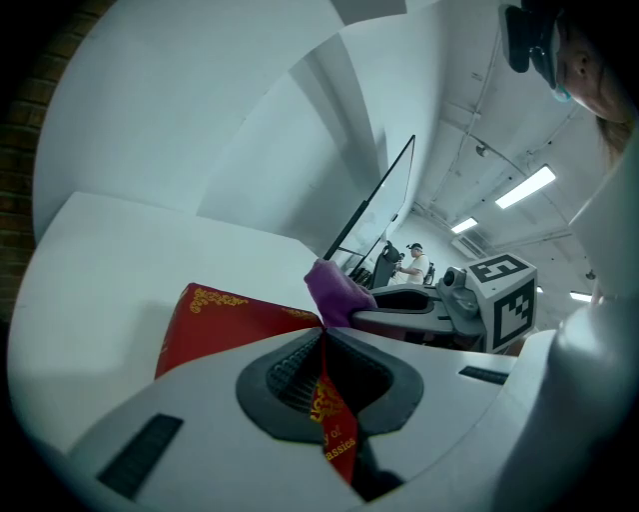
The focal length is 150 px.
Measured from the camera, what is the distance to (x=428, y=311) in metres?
0.13

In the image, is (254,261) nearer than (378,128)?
Yes

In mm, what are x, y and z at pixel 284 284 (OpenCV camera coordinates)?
(-85, 71, 340)

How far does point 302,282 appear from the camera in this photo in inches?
15.93

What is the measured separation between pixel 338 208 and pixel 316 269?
3.808ft

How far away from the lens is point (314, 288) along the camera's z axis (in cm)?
15.8

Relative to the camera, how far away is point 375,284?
124.5 centimetres

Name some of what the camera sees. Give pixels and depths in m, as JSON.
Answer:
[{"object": "red cover", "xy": [229, 315], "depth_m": 0.122}]

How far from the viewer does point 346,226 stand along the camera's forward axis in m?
0.85

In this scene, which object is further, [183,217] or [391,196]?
[391,196]

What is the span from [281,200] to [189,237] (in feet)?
1.85

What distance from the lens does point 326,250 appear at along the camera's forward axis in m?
1.61

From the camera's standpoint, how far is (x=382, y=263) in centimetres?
127.6

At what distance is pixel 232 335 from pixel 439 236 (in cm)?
506.9

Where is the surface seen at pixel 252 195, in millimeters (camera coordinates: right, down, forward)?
(-303, -258, 610)

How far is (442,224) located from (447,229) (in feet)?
0.69

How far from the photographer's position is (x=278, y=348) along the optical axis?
7.4 cm

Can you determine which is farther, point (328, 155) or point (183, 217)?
point (328, 155)
